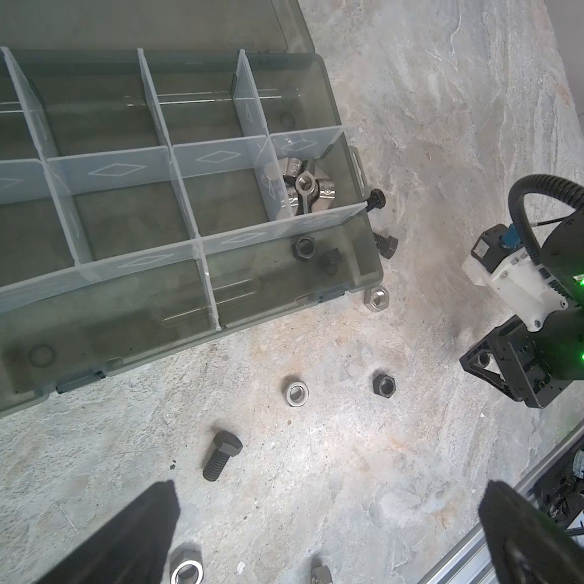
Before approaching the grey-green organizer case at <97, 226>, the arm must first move 178 millimeters left and 28 millimeters up.
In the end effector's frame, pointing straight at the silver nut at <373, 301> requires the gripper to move down.
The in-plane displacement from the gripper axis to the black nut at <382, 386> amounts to 59 millimeters right and 136 millimeters down.
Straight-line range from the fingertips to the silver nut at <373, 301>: 258 millimeters.
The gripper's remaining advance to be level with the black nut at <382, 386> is 214 millimeters.
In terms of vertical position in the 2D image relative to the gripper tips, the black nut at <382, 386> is further up.
